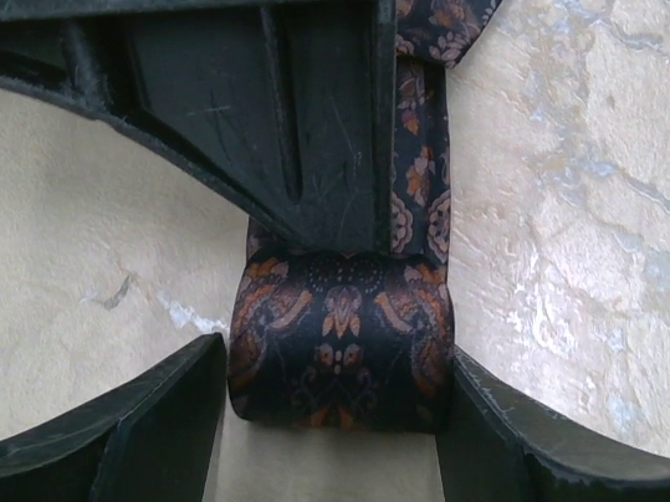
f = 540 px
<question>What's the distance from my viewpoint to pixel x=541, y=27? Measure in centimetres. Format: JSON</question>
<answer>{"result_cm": 19.1}</answer>
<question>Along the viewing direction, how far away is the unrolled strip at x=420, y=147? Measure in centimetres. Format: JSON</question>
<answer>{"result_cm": 16.6}</answer>
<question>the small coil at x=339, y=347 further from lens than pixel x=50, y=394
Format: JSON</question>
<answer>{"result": false}</answer>
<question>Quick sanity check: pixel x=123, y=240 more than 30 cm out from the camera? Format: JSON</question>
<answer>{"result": false}</answer>
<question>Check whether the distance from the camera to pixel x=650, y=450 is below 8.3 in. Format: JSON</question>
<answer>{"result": true}</answer>
